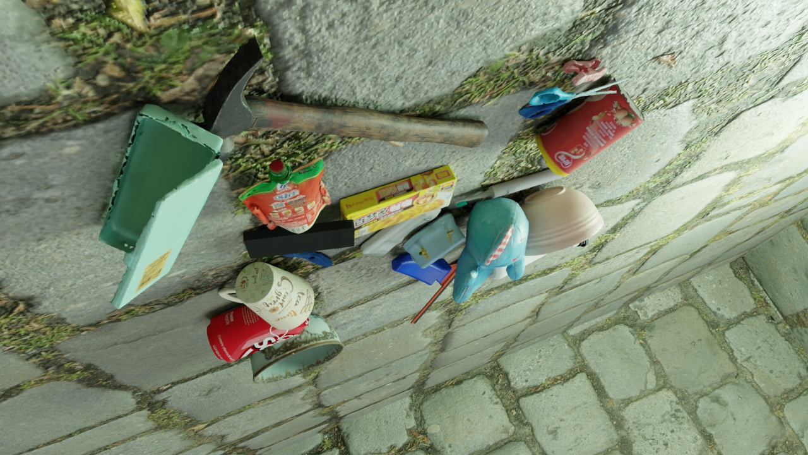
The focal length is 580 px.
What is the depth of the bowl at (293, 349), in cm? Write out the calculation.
Opposite edges: (254, 381), (333, 328)
Physical size across the line of sight ≈ 16.3 cm
Apparent size = √((333 - 254)² + (381 - 328)²) = 95 px
Depth = focal length · physical size / apparent size = 580 · 16.3 / 95 = 99.5 cm
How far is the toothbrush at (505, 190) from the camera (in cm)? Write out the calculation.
Opposite edges: (449, 205), (555, 173)
Physical size across the line of sight ≈ 16.6 cm
Apparent size = √((555 - 449)² + (205 - 173)²) = 111 px
Depth = focal length · physical size / apparent size = 580 · 16.6 / 111 = 86.7 cm
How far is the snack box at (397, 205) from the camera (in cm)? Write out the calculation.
Opposite edges: (341, 217), (456, 179)
Physical size across the line of sight ≈ 15.8 cm
Apparent size = √((456 - 341)² + (217 - 179)²) = 121 px
Depth = focal length · physical size / apparent size = 580 · 15.8 / 121 = 75.7 cm
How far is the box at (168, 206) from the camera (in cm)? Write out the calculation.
Opposite edges: (182, 118), (118, 309)
Physical size across the line of sight ≈ 17.0 cm
Apparent size = √((182 - 118)² + (309 - 118)²) = 201 px
Depth = focal length · physical size / apparent size = 580 · 17.0 / 201 = 49.1 cm
